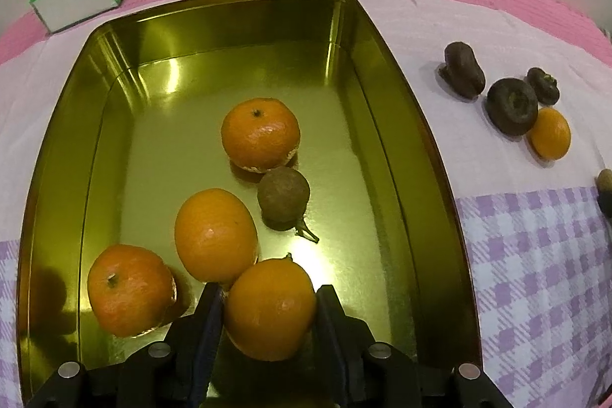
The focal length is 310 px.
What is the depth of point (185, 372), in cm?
7.0
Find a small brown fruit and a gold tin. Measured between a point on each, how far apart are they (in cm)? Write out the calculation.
Small brown fruit: at (284, 199), depth ≈ 13.3 cm
Gold tin: at (386, 84), depth ≈ 13.9 cm
Gap across the image ≈ 8.1 cm
Depth gap = 13.9 - 13.3 = 0.6 cm
Distance = √(gap across the image² + depth gap²) = √(8.1² + 0.6²) = 8.1 cm
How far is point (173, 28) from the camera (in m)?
0.173
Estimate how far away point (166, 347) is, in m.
0.077
